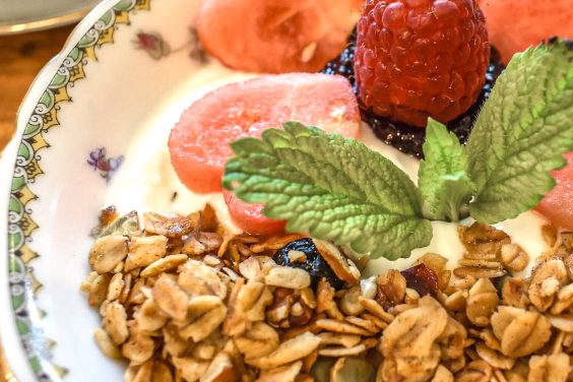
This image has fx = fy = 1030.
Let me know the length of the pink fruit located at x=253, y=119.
3.9 cm.
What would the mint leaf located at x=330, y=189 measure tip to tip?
3.8 cm.
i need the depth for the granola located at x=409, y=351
17.6 cm.
